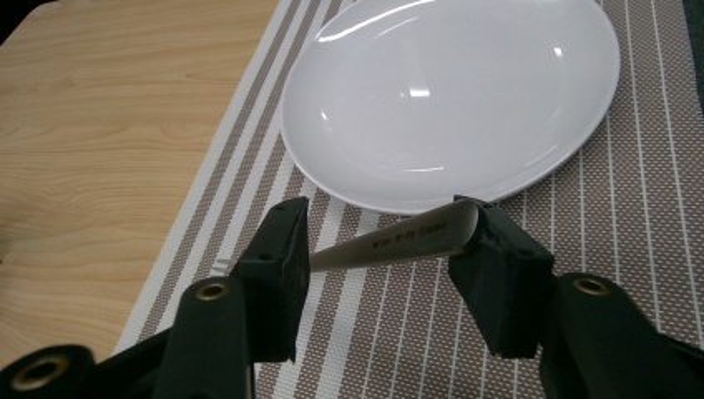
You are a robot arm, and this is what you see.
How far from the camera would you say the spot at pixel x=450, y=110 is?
225 millimeters
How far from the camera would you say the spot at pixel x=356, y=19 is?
275 millimeters
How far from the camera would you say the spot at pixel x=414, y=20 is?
267 millimeters
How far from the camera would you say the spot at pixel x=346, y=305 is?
191 millimeters
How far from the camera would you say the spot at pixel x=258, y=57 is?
318 millimeters
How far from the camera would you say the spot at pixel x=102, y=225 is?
281 millimeters
